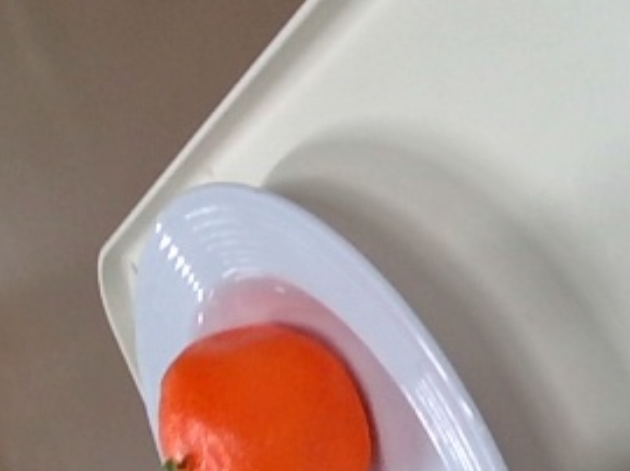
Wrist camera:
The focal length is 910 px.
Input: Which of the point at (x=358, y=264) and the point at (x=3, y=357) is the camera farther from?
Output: The point at (x=3, y=357).
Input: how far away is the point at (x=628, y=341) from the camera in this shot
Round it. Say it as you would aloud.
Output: Eight inches.
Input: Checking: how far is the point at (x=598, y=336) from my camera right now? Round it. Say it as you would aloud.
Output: Eight inches.
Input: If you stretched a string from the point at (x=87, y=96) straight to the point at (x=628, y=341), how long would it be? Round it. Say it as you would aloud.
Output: Twelve inches.
